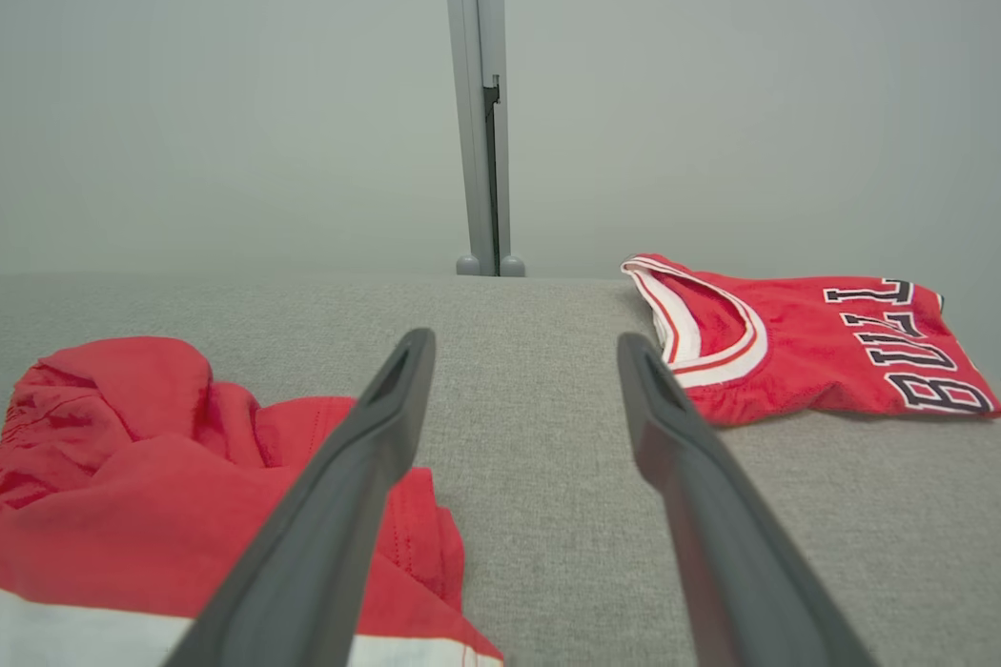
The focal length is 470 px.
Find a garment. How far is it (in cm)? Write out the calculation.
Location: (782, 346)
Endpoints: (658, 336), (976, 369)
Span in pixels = √((976 − 658)² + (369 − 336)²) = 320 px
Real span ≈ 21.1 cm
Depth = focal length × real span ÷ span in pixels = 470 × 21.1 ÷ 320 = 31.0 cm
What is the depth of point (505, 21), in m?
0.563
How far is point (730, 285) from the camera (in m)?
0.368
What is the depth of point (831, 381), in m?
0.273
